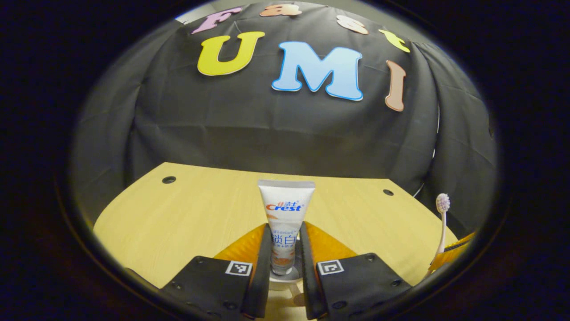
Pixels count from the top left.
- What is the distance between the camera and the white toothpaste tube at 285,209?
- 10 cm.
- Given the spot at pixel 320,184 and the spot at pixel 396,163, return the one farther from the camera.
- The spot at pixel 396,163.
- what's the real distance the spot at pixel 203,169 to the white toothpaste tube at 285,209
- 58 cm.
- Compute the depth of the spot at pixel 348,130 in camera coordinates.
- 58 cm.
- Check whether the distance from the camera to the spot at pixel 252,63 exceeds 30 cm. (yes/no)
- Yes.
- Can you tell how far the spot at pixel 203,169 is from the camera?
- 55 cm.
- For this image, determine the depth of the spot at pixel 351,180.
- 63 cm.
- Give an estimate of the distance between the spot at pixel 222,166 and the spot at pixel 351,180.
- 62 cm.
